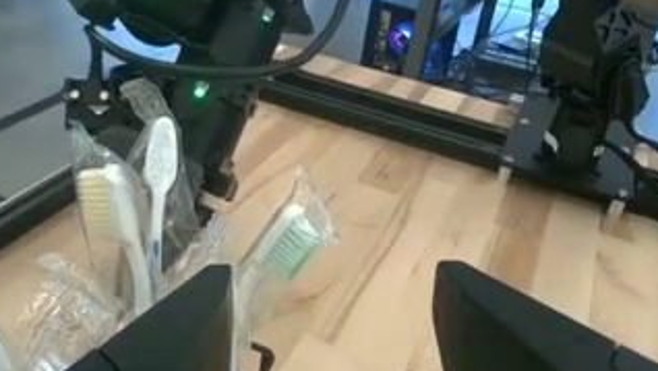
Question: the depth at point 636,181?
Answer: ~669 mm

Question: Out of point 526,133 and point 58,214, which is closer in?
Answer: point 58,214

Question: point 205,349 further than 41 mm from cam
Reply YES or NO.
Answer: YES

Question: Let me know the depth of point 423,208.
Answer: ~616 mm

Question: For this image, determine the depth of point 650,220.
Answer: ~657 mm

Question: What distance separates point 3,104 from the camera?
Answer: ~2531 mm

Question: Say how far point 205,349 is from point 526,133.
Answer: ~683 mm

